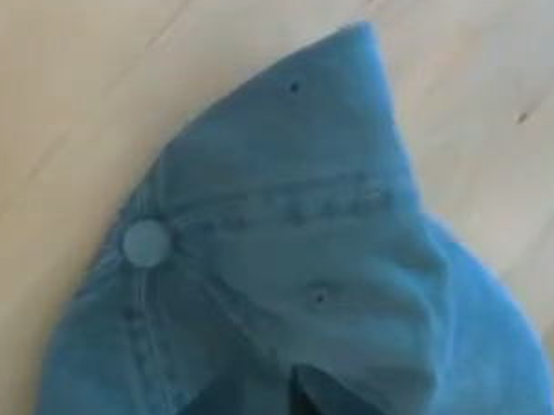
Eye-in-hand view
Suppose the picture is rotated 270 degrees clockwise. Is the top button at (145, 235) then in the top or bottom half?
bottom
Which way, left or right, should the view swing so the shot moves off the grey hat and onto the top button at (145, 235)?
left
